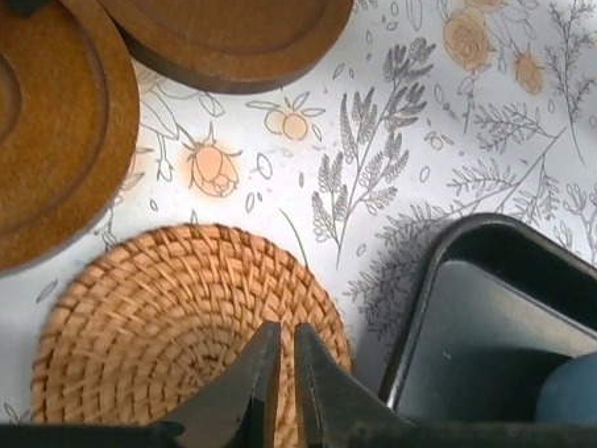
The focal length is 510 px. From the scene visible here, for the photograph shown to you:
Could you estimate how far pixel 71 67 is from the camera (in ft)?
0.539

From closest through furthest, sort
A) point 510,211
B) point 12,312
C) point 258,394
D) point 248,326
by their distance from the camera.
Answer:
1. point 258,394
2. point 12,312
3. point 248,326
4. point 510,211

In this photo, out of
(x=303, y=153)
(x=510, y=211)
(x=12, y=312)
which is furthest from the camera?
(x=510, y=211)

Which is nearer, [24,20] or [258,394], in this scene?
[258,394]

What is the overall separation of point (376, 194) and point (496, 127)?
7.8cm

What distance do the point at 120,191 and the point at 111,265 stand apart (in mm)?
26

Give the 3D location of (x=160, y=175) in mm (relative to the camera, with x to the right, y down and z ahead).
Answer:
(-48, -16, 178)

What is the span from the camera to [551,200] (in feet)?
0.824

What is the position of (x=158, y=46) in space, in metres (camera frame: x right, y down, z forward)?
(-0.047, -0.059, 0.176)

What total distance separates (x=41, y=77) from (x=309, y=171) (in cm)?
9.6

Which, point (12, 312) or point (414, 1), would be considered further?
point (414, 1)

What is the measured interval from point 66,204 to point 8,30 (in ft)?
0.185

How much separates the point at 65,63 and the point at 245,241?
8.0 centimetres

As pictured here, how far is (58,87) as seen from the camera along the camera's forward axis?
161mm

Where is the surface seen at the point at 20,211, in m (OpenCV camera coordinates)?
(-0.081, -0.004, 0.149)

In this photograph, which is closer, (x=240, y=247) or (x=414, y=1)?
(x=240, y=247)

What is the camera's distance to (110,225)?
168 mm

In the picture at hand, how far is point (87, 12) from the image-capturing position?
0.170 m

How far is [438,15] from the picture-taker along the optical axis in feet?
0.802

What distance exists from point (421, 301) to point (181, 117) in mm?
107

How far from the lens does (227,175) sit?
0.187 metres

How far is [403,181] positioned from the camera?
0.716 feet

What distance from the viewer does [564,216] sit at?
0.253m
